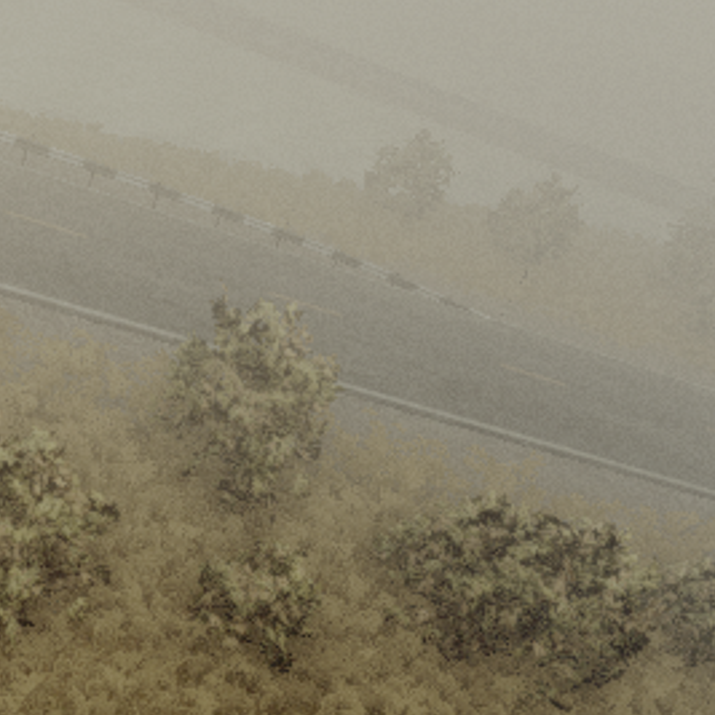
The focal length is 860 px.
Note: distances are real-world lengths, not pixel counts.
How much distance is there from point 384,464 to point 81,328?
7709 mm

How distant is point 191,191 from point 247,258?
4.48 m

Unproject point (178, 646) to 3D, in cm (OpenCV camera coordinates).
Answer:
(-288, 462, 1293)

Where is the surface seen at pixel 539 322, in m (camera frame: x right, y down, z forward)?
(6.22, -1.01, 32.12)

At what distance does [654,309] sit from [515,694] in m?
26.8

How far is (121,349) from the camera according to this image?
19.6m

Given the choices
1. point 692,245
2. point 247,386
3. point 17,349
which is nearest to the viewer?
point 247,386

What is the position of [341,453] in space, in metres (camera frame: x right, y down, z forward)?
(-0.45, 2.27, 19.62)

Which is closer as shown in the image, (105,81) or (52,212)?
(52,212)

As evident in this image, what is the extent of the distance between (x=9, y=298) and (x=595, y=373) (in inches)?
734

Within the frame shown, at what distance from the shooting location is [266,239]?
28597mm

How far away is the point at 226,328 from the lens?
15604mm

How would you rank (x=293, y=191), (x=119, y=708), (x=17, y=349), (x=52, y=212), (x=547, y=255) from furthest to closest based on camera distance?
(x=547, y=255) → (x=293, y=191) → (x=52, y=212) → (x=17, y=349) → (x=119, y=708)

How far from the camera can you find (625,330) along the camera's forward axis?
33834 mm

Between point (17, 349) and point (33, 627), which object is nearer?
point (33, 627)

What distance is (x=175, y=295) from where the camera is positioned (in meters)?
22.3

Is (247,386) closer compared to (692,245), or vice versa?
(247,386)

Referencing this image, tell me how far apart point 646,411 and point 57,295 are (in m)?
18.3
